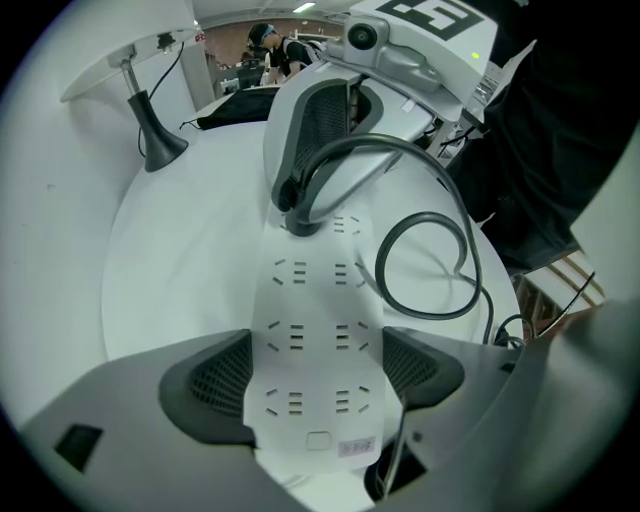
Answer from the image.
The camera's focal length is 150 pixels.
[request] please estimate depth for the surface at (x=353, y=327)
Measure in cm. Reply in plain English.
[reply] The depth of the surface at (x=353, y=327) is 9.7 cm.
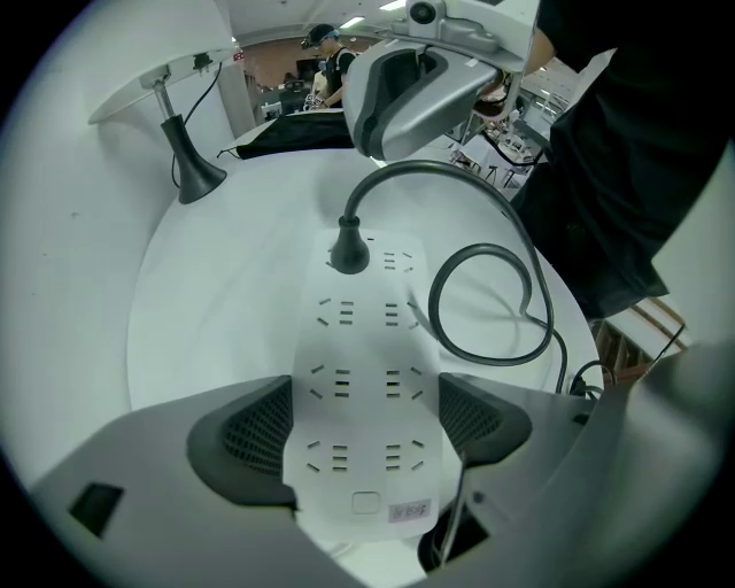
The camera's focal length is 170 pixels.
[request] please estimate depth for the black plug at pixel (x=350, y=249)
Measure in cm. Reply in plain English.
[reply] The depth of the black plug at pixel (x=350, y=249) is 12.2 cm.
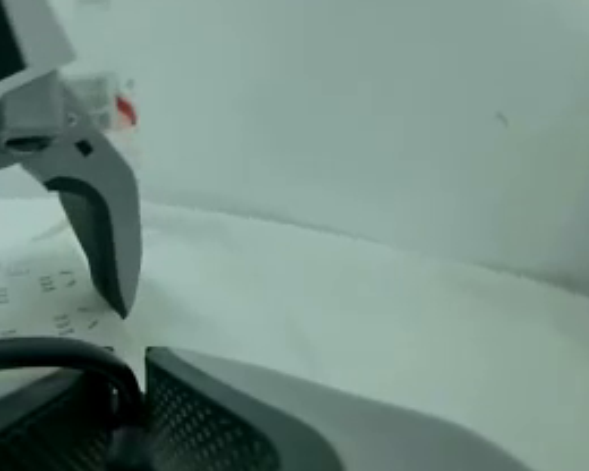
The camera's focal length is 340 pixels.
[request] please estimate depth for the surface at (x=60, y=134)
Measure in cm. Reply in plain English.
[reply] The depth of the surface at (x=60, y=134) is 12.3 cm.
